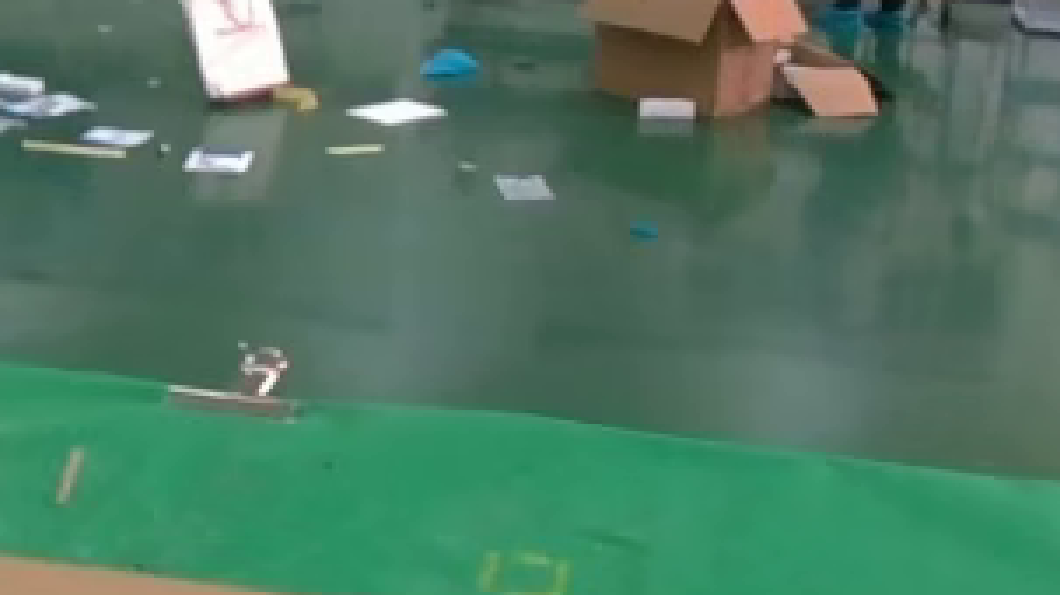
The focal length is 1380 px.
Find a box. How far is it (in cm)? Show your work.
Pixel: (669, 40)
Endpoints: (597, 37), (775, 53)
Size in the image = √((775 − 597)² + (53 − 37)²) = 179 px
Physical size ≈ 58.6 cm
Distance from the camera = focal length × physical size ÷ size in the image = 1380 × 58.6 ÷ 179 = 451.8 cm
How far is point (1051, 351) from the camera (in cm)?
272.2
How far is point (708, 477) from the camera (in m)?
0.742
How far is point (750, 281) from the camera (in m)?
3.156
